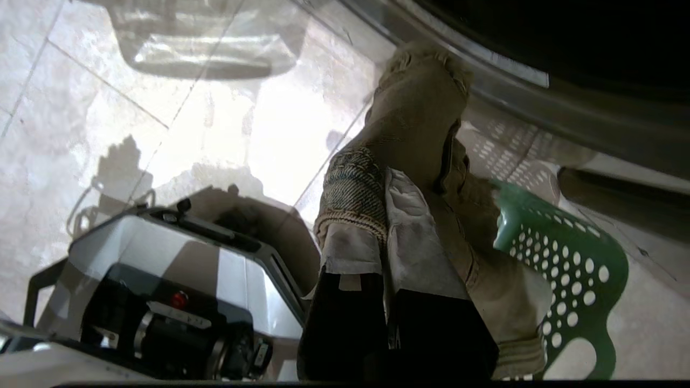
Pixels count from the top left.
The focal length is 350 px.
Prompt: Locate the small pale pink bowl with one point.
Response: I can't tell, because I don't see any small pale pink bowl.

